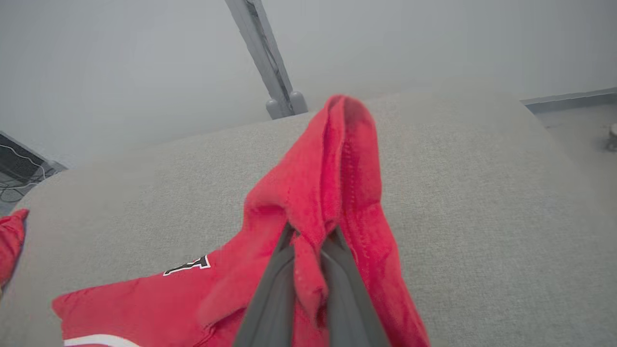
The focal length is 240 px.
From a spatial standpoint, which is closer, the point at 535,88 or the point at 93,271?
the point at 93,271

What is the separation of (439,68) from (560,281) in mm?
590

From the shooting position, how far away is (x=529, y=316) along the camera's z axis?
17.7cm

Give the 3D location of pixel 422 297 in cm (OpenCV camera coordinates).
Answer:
(9.9, 9.1, 20.2)

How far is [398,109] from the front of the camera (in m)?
0.351

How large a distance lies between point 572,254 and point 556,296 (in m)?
0.044

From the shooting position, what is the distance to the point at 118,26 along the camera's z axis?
524 millimetres

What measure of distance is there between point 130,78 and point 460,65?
2.858 ft

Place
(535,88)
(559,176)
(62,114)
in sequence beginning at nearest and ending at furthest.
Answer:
(559,176) < (535,88) < (62,114)

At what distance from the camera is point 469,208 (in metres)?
0.234

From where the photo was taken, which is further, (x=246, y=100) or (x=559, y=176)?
(x=246, y=100)

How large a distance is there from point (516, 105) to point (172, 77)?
744 millimetres

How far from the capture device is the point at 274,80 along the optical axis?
64.1 centimetres

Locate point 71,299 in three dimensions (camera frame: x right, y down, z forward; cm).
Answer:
(-27.5, 12.5, 26.4)

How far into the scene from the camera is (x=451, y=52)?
0.568 m

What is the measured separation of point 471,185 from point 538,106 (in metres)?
0.704

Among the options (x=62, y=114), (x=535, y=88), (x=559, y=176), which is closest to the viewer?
(x=559, y=176)

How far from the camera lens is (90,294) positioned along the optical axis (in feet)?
0.871

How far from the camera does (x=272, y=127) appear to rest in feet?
1.331

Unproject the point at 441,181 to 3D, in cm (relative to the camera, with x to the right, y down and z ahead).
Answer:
(14.7, -1.2, 25.9)

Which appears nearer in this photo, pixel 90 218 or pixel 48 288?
pixel 48 288

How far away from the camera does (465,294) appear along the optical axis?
0.196m

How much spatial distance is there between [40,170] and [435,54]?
73.19 inches
